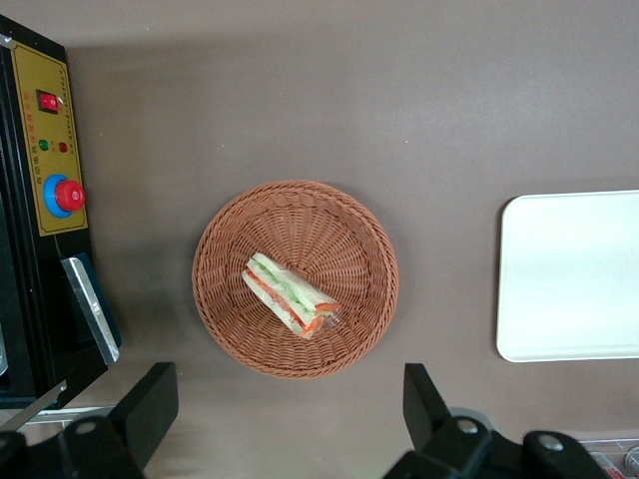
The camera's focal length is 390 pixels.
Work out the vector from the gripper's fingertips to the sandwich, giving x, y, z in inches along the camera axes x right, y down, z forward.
(-0.5, 1.0, 12.9)
